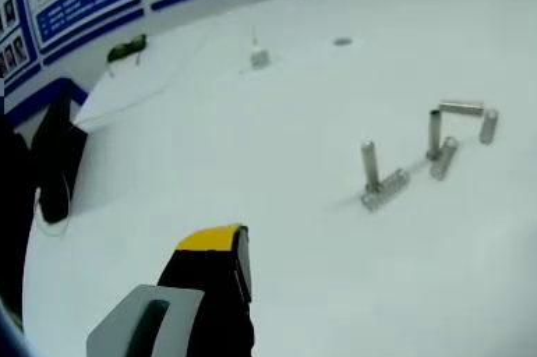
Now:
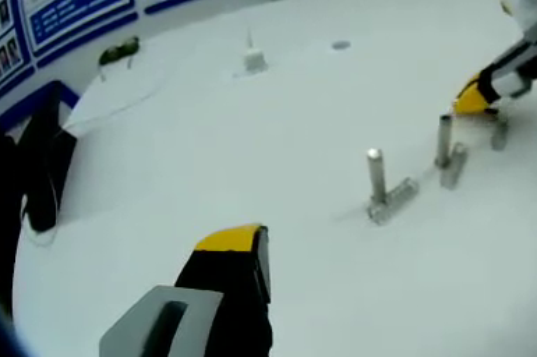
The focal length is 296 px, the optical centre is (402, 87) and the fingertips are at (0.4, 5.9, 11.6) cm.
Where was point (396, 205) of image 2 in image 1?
[388, 194]
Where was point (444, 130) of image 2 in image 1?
[434, 124]
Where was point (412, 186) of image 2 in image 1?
[403, 176]
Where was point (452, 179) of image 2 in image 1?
[442, 170]
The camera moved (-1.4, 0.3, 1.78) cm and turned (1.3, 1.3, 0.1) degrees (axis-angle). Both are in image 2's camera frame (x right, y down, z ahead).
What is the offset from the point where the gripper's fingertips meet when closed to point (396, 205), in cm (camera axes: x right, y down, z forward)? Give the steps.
In image 1: (388, 194)
Lens distortion: small
Corrected for the turn = (388, 194) rotated by (-1.3, -1.3, -0.1) degrees = (381, 202)
Shift in x = 381 − 396 = -15 px
Pixels from centre = 381 − 402 = -21 px
Depth = (focal length × move right − pixels from centre × move ahead) / shift = (296 × (-1.4) − (-21) × 1.78) / (-15) = (-414.4 − (-37.38)) / (-15) = -377.02 / (-15) = 25.1 cm
Right of the camera ≈ -0.6 cm
Down from the camera ≈ 10.6 cm
From the fingertips = (right, down, depth) − fingertips = (-0.6, 10.6, 25.1) − (0.4, 5.9, 11.6) = (-1.0, 4.7, 13.5) cm
Is that point where the fingertips would close? no
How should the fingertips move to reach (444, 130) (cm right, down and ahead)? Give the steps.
In image 1: (434, 124)
Lens distortion: small
Corrected for the turn = (434, 124) rotated by (-1.3, -1.3, -0.1) degrees = (427, 131)
Shift in x = 427 − 444 = -17 px
Pixels from centre = 427 − 402 = 25 px
Depth = (focal length × move right − pixels from centre × move ahead) / shift = (296 × (-1.4) − 25 × 1.78) / (-17) = (-414.4 − 44.5) / (-17) = -458.9 / (-17) = 27.0 cm
Right of the camera = (x − centre x) × depth / focal length = (444 − 402) × 27.0 / 296 = 3.8 cm
Down from the camera = (y − centre y) × depth / focal length = (130 − 87) × 27.0 / 296 = 3.9 cm
From the fingertips = (right, down, depth) − fingertips = (3.8, 3.9, 27.0) − (0.4, 5.9, 11.6) = (3.4, -2.0, 15.4) cm
Is that point where the fingertips would close? no
